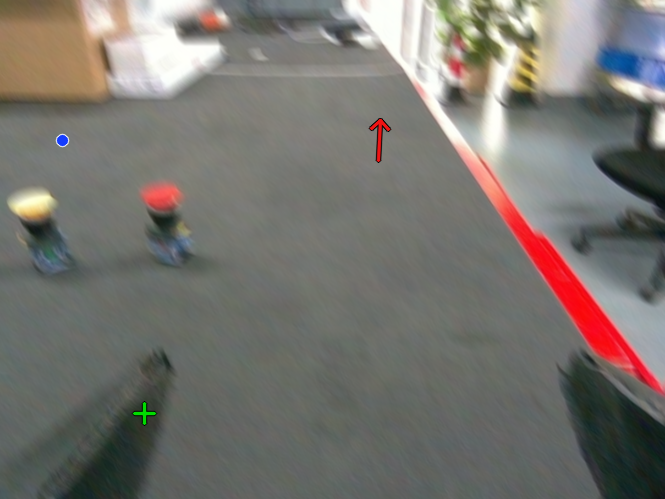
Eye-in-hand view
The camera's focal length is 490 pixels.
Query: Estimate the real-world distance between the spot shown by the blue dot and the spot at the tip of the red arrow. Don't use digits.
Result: Sixty-one centimetres
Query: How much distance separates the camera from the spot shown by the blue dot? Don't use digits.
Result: Eighty-nine centimetres
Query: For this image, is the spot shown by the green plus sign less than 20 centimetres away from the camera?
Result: Yes
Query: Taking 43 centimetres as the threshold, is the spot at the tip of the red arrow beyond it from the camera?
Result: Yes
